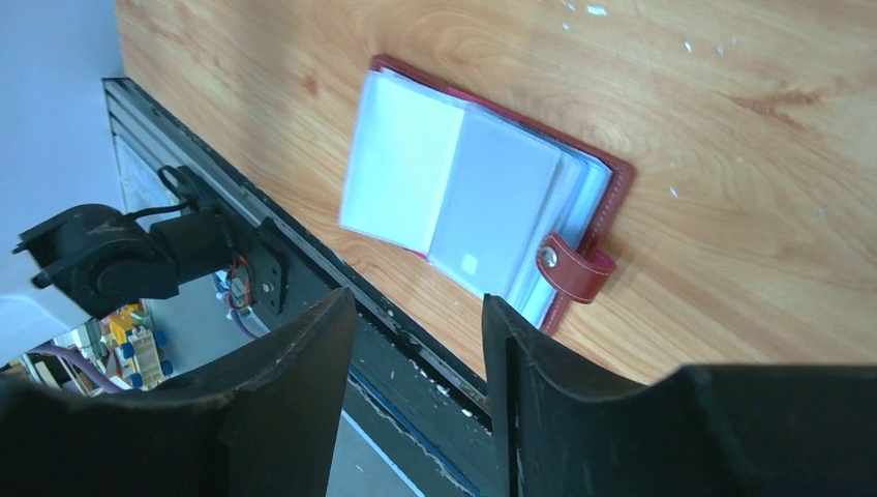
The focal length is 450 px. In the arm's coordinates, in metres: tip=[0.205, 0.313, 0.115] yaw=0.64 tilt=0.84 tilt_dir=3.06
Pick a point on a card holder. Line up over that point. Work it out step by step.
Card holder: at (576, 269)
Spot straight below the gripper: (540, 232)
Gap right in the picture ≈ 0.023 m
Gap up in the picture ≈ -0.010 m
Picture right, in the arm's axes = (cos(yaw), sin(yaw)) = (cos(0.64), sin(0.64)) = (0.802, 0.597)
Picture up, in the arm's axes = (-sin(yaw), cos(yaw)) = (-0.597, 0.802)
Move = gap right · picture right + gap up · picture up = 0.023 · (0.802, 0.597) + (-0.010) · (-0.597, 0.802) = (0.024, 0.006) m
Target = tip + move = (0.205, 0.313) + (0.024, 0.006) = (0.229, 0.319) m
Length of the move = √(0.024² + 0.006²) = 0.025 m
Already lined up (within 0.02 m)? 0.025 ≥ 0.02, so no
